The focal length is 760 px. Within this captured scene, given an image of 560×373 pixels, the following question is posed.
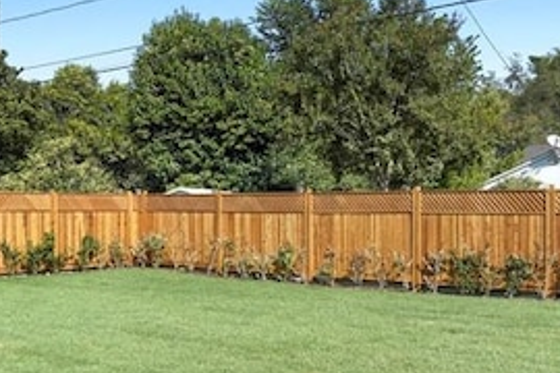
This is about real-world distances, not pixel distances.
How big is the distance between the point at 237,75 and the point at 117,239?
10.0 meters

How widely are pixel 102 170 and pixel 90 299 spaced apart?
15.4 m

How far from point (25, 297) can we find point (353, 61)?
9.89 metres

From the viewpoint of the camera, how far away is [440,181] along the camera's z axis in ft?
65.9

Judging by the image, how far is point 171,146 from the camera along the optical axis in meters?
24.8

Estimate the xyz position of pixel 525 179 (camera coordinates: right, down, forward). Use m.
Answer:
(9.14, -0.26, 28.19)

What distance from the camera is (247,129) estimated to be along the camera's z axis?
24342 mm

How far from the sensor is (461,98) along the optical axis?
59.8 ft

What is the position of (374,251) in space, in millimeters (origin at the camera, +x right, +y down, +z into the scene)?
(1574, 1093, 12619)

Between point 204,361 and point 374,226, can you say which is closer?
point 204,361

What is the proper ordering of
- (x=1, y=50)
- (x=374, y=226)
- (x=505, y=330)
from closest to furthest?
1. (x=505, y=330)
2. (x=374, y=226)
3. (x=1, y=50)

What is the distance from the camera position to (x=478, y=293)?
11.3 meters

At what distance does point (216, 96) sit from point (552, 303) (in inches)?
630

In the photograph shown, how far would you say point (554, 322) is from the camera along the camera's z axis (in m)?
8.52

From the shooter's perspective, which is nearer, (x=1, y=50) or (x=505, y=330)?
(x=505, y=330)

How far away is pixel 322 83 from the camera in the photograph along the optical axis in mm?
18552

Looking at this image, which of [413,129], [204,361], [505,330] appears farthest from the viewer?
[413,129]

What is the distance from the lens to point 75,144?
26.3 metres

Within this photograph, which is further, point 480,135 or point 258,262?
point 480,135

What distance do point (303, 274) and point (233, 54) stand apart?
13.0 m

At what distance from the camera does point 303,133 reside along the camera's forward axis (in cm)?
1916

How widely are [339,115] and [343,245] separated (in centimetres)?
625

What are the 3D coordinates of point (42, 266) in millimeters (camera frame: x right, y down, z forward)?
(-4537, 1532, 14500)
